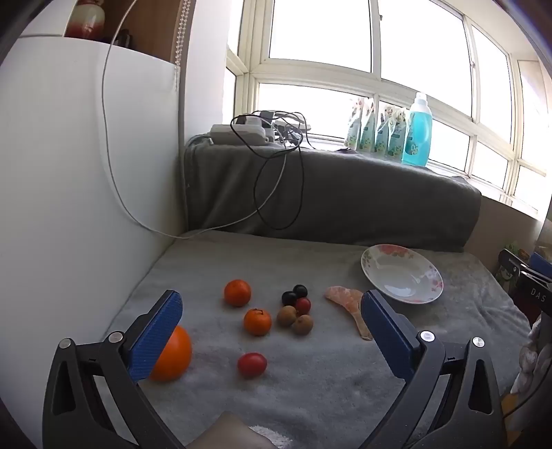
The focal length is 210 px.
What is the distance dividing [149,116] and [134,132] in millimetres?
51

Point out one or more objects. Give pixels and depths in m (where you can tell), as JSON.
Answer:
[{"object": "white panel", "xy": [69, 172]}, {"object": "red cherry tomato", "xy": [252, 363], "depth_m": 0.191}, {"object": "small red fruit", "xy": [303, 305], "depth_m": 0.288}, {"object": "grey-covered ledge", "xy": [328, 193], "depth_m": 0.441}, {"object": "floral white plate", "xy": [402, 273], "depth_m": 0.369}]

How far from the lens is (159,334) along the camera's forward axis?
0.08m

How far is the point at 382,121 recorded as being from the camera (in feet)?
2.29

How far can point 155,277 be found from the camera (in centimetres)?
32.8

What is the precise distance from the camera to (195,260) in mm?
383

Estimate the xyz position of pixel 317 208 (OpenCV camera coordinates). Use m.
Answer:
(0.100, -0.047, 0.459)

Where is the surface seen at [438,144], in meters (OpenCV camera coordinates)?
(1.120, -0.577, 1.017)

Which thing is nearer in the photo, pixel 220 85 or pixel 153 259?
pixel 153 259

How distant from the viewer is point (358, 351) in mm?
227

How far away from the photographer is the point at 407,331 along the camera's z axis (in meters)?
0.07

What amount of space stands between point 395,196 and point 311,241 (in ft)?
0.76

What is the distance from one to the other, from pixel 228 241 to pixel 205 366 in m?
0.28

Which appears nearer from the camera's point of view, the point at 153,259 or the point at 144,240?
the point at 144,240

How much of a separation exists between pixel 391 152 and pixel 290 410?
2.958 feet

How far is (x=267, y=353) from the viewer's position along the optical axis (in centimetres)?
22.8

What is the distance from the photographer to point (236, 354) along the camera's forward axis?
0.732 feet

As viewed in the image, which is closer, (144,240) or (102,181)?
(102,181)
